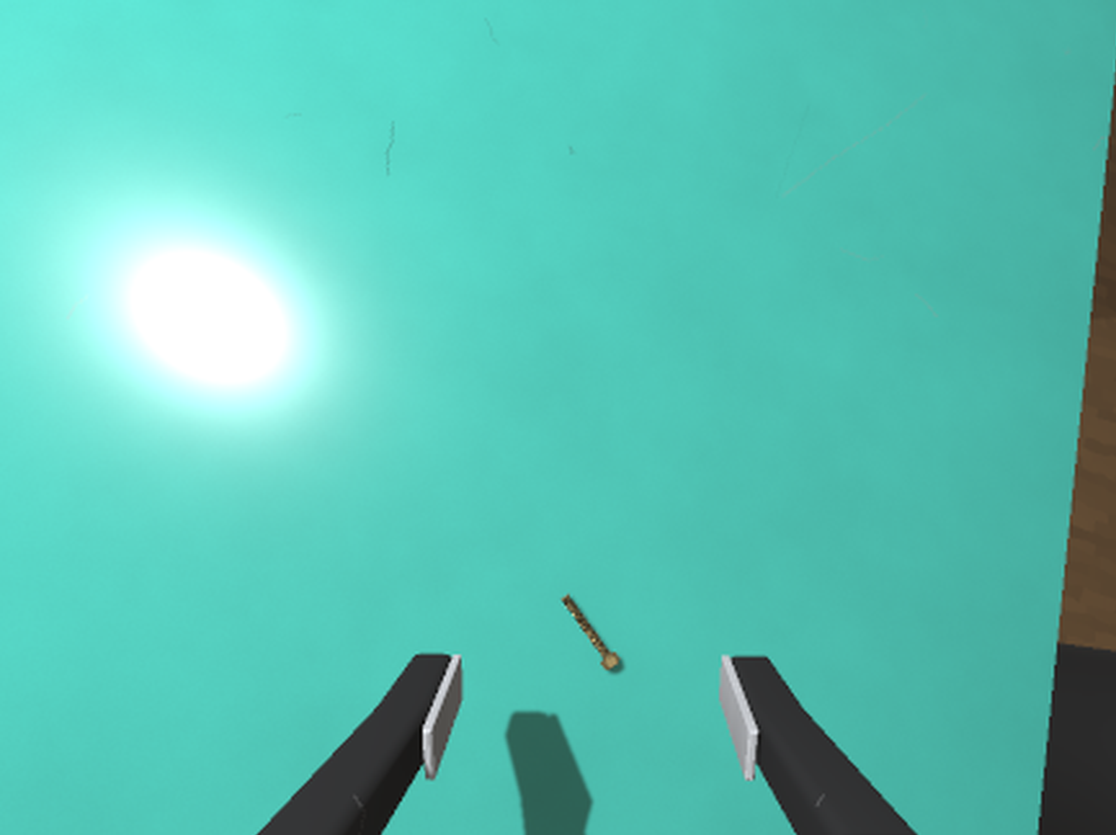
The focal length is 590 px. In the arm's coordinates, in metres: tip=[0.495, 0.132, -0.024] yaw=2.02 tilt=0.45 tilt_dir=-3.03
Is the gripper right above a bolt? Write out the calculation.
Bolt: pixel (591, 635)
Spot straight below the gripper: (568, 648)
Offset right in the picture ≈ 0.006 m
Offset up in the picture ≈ 0.005 m
Picture right, in the arm's axes = (cos(yaw), sin(yaw)) = (cos(2.02), sin(2.02)) = (-0.434, 0.901)
Picture up, in the arm's axes = (-sin(yaw), cos(yaw)) = (-0.901, -0.434)
Move = offset right * picture right + offset up * picture up = 0.006 * (-0.434, 0.901) + 0.005 * (-0.901, -0.434) = (-0.007, 0.003) m
Target = tip + move = (0.495, 0.132) + (-0.007, 0.003) = (0.488, 0.135) m
Distance to move = sqrt((-0.007)^2 + 0.003^2) = 0.008 m
Lined up (within 0.02 m)? 0.008 < 0.02, so yes
